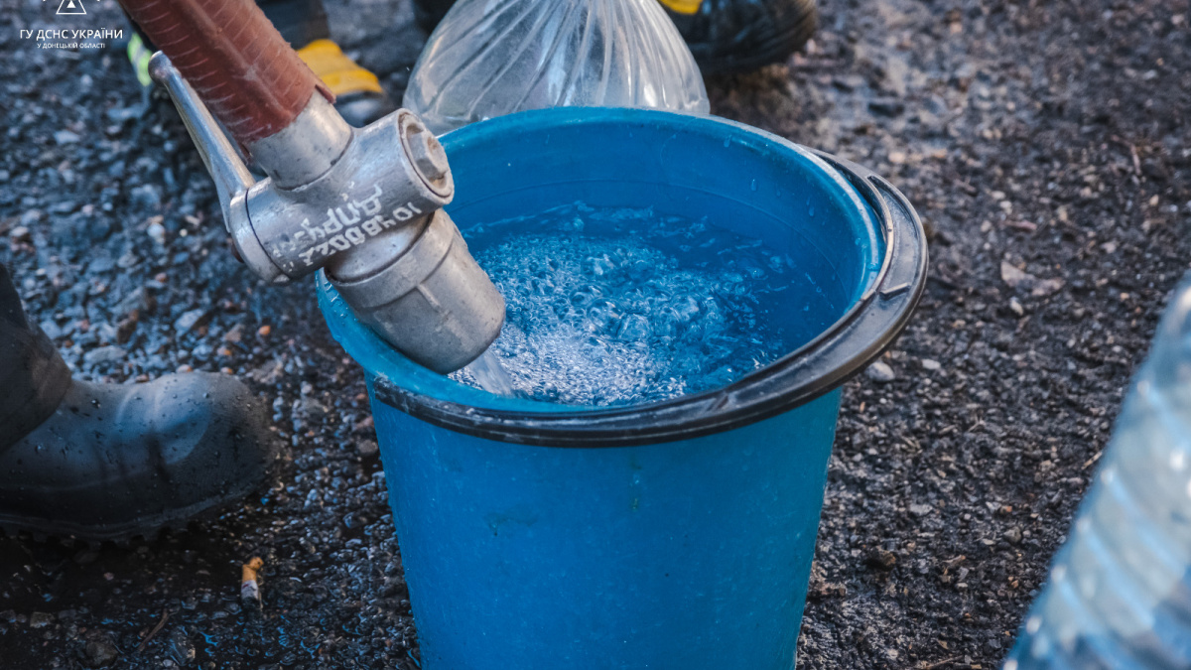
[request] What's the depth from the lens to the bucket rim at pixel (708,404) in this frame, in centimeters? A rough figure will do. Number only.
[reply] 61
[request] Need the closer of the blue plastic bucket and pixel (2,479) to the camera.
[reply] blue plastic bucket
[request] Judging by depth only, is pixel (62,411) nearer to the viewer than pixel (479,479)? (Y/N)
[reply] N
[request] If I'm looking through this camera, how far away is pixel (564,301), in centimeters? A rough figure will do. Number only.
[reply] 83
